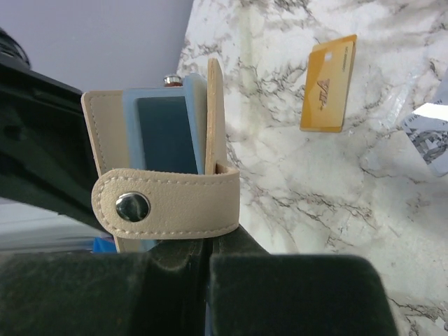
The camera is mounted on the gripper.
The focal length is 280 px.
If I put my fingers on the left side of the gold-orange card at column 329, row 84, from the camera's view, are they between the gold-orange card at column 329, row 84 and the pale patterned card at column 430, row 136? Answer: no
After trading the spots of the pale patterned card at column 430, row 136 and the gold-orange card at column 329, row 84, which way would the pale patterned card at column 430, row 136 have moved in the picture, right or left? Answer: left
